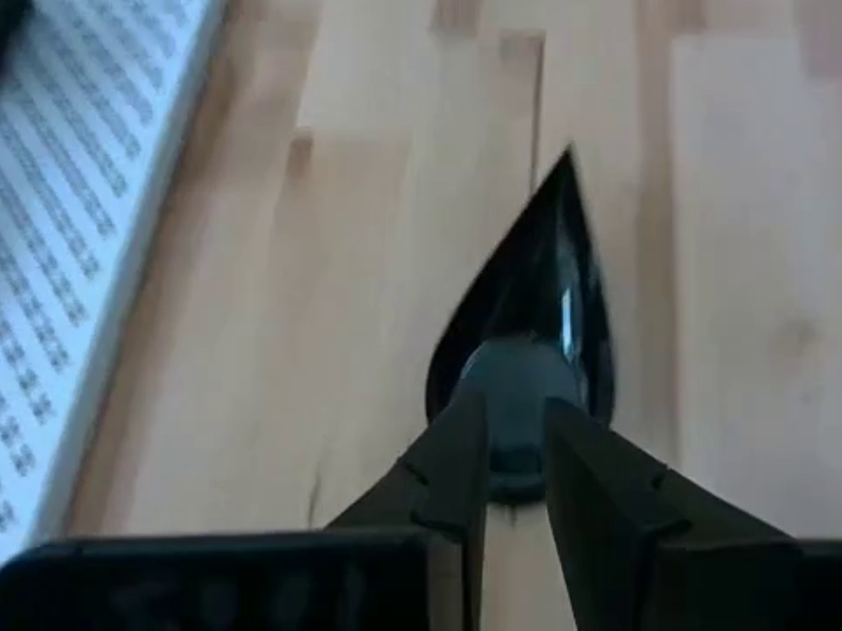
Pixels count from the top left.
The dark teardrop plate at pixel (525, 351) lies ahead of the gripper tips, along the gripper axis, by 4 cm.
